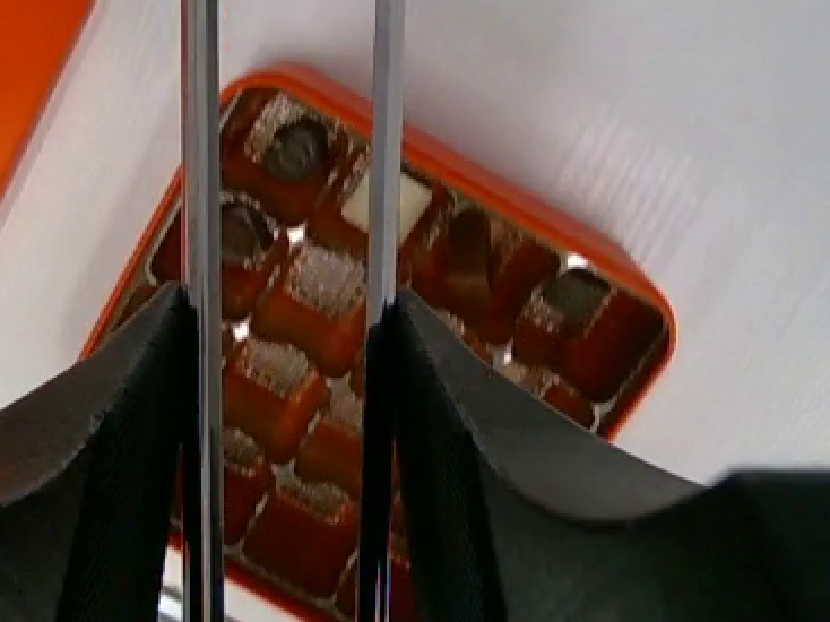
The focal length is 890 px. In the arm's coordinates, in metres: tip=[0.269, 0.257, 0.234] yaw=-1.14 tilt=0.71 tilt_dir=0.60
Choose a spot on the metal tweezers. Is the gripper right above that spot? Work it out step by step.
Metal tweezers: pixel (197, 534)
Spot straight below the gripper: (366, 157)
Error right in the picture: about -0.007 m
Error up in the picture: about -0.024 m
Picture right, in the arm's axes = (cos(yaw), sin(yaw)) = (cos(-1.14), sin(-1.14)) = (0.418, -0.909)
Picture up, in the arm's axes = (-sin(yaw), cos(yaw)) = (0.909, 0.418)
Move = error right * picture right + error up * picture up = -0.007 * (0.418, -0.909) + (-0.024) * (0.909, 0.418) = (-0.025, -0.004) m
New position = tip + move = (0.269, 0.257) + (-0.025, -0.004) = (0.244, 0.253) m
Length of the move = sqrt((-0.025)^2 + (-0.004)^2) = 0.025 m
Lined up (within 0.02 m)? 0.025 >= 0.02, so no
